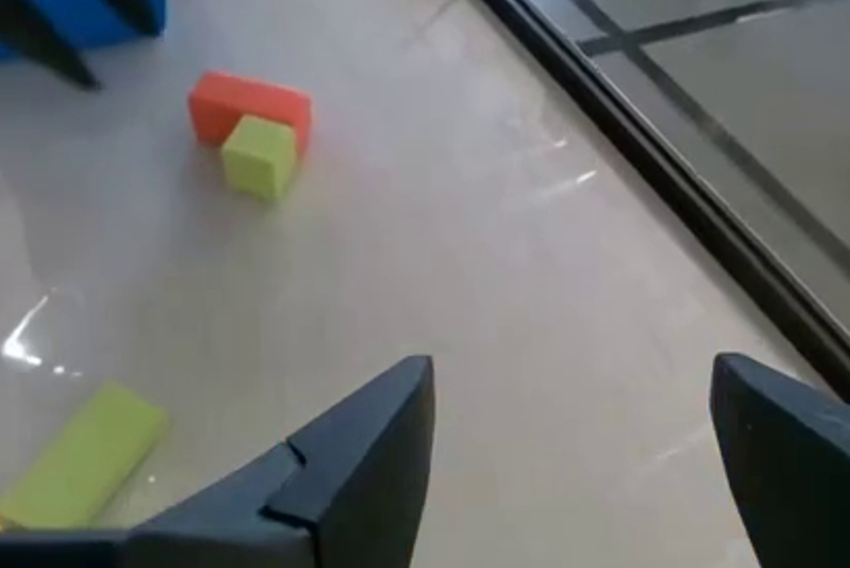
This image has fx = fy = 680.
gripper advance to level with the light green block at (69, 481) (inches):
4.7
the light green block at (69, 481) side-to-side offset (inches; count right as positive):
-7.5
